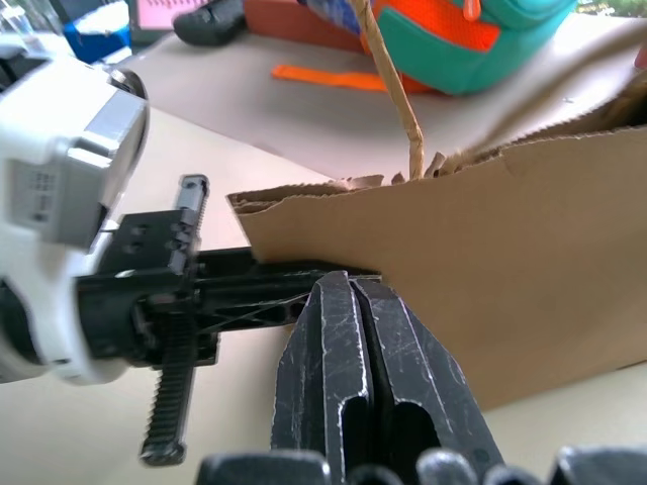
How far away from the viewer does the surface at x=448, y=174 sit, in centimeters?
~10.4 centimetres

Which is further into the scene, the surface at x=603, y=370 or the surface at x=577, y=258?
the surface at x=603, y=370

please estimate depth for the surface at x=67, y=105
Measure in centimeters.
~9.9 centimetres

